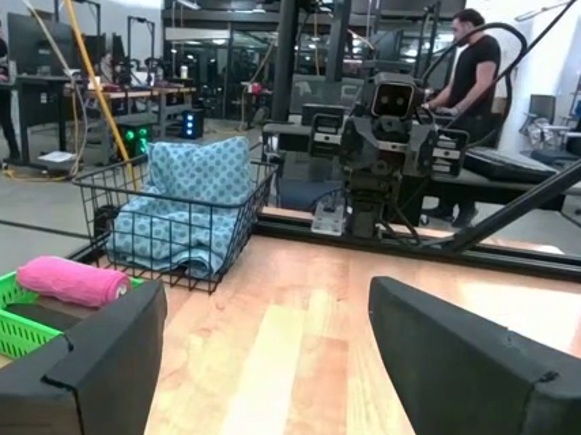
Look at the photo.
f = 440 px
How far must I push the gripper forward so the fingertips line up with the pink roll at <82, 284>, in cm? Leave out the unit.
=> 28.5
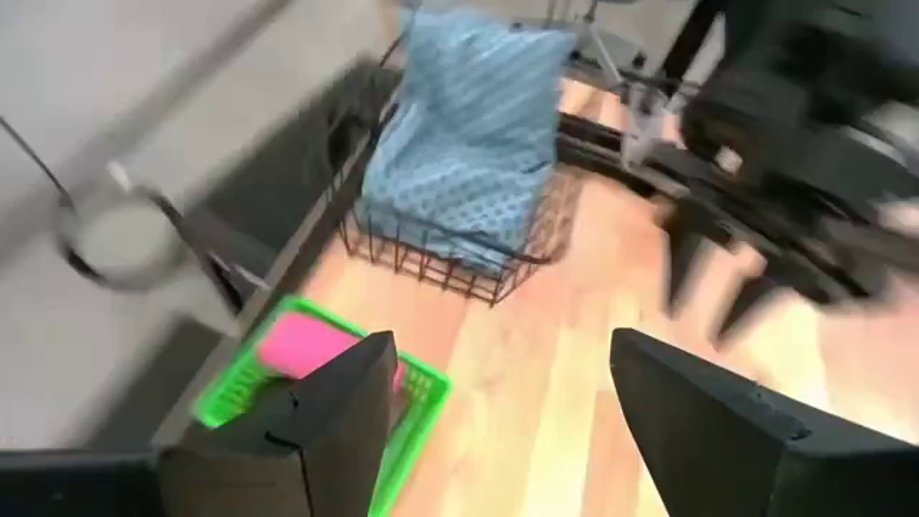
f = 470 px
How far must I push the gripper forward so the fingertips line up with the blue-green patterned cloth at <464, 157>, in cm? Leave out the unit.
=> 40.1
